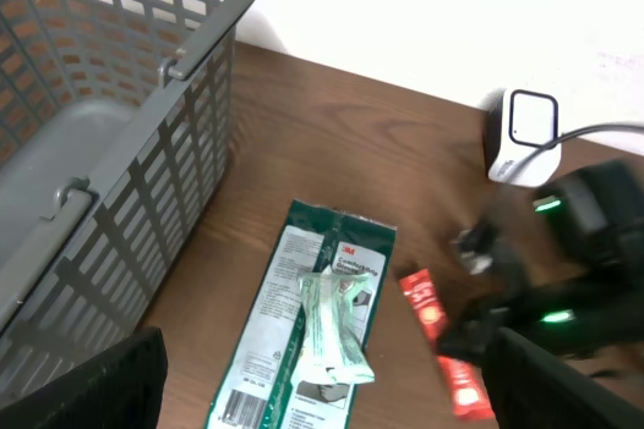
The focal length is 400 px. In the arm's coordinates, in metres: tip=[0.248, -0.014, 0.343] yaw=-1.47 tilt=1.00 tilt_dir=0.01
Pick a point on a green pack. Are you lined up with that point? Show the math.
Green pack: pixel (332, 238)
Going straight down, the gripper lands at: (266, 422)
Gap right in the image: about 0.065 m
Gap up in the image: about 0.205 m
Image right, in the arm's axes = (cos(yaw), sin(yaw)) = (cos(-1.47), sin(-1.47)) = (0.101, -0.995)
Image up, in the arm's axes = (-sin(yaw), cos(yaw)) = (0.995, 0.101)
Move = gap right * image right + gap up * image up = 0.065 * (0.101, -0.995) + 0.205 * (0.995, 0.101) = (0.211, -0.044) m
Goal = tip + move = (0.248, -0.014) + (0.211, -0.044) = (0.459, -0.058) m
Distance to move = sqrt(0.211^2 + (-0.044)^2) = 0.216 m
Lined up (within 0.02 m)? 0.216 >= 0.02, so no
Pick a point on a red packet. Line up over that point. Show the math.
Red packet: pixel (470, 400)
Going straight down, the gripper lands at: (266, 422)
Gap right in the image: about 0.206 m
Gap up in the image: about 0.022 m
Image right, in the arm's axes = (cos(yaw), sin(yaw)) = (cos(-1.47), sin(-1.47)) = (0.101, -0.995)
Image up, in the arm's axes = (-sin(yaw), cos(yaw)) = (0.995, 0.101)
Move = gap right * image right + gap up * image up = 0.206 * (0.101, -0.995) + 0.022 * (0.995, 0.101) = (0.043, -0.203) m
Goal = tip + move = (0.248, -0.014) + (0.043, -0.203) = (0.291, -0.217) m
Distance to move = sqrt(0.043^2 + (-0.203)^2) = 0.208 m
Lined up to begin with (within 0.02 m)? 0.208 >= 0.02, so no
